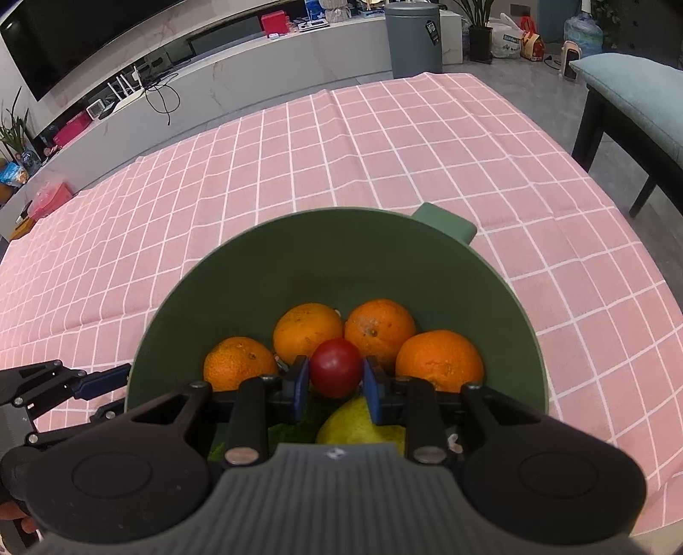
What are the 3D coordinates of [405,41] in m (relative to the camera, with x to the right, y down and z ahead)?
(0.294, -1.078, 1.070)

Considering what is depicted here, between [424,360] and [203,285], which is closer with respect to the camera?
[424,360]

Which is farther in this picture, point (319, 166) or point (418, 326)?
point (319, 166)

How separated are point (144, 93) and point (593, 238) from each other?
184.1 cm

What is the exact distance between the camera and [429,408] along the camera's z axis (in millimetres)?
80

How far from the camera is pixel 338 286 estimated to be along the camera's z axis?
19.7cm

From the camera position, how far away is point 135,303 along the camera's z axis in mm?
271

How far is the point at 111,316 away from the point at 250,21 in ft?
5.79

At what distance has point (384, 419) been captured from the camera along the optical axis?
0.10 meters

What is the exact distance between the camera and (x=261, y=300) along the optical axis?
0.642 feet

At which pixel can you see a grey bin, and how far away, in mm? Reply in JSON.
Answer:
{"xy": [413, 38], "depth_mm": 1041}

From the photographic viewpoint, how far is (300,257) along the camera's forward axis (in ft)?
0.61

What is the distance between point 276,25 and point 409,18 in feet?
2.22

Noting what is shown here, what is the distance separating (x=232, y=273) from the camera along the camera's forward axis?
0.18 metres

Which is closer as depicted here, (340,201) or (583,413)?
(583,413)

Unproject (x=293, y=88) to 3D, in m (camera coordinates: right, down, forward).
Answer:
(-0.229, -1.004, 1.376)

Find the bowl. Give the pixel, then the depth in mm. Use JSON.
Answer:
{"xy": [341, 238], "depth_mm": 177}

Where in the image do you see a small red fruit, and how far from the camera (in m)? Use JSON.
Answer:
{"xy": [335, 363], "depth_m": 0.142}

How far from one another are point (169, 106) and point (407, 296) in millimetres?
1699

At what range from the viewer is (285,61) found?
49.00 inches

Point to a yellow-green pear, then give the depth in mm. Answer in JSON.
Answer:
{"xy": [354, 425], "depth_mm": 130}
